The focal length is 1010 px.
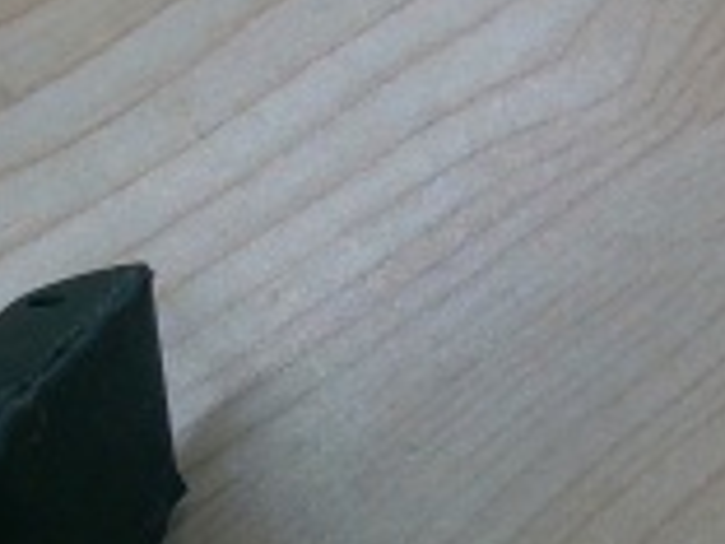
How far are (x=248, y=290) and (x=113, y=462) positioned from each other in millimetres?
35

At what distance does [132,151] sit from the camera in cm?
12.7

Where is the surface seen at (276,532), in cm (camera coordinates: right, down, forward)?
(-0.9, 2.7, 10.3)

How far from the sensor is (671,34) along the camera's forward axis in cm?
12.9

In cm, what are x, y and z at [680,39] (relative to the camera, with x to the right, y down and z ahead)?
(4.1, -3.0, 12.9)

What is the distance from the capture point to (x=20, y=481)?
71 millimetres

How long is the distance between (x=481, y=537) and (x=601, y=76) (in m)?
0.06

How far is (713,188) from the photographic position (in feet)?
0.39

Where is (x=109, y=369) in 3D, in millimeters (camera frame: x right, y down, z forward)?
(-20, 8, 85)

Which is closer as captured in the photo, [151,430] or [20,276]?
[151,430]

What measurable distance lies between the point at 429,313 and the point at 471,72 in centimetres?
3.4

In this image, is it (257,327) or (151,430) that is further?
(257,327)

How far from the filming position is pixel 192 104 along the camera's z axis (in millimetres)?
130

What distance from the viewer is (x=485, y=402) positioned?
10.8 centimetres

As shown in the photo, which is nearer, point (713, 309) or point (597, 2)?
point (713, 309)

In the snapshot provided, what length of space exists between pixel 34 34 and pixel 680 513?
0.324 feet

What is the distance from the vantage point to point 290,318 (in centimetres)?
11.5

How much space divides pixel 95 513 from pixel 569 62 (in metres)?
0.08

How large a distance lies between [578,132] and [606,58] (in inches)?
0.48

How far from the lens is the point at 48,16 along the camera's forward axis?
138 millimetres

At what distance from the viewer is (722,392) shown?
105 millimetres
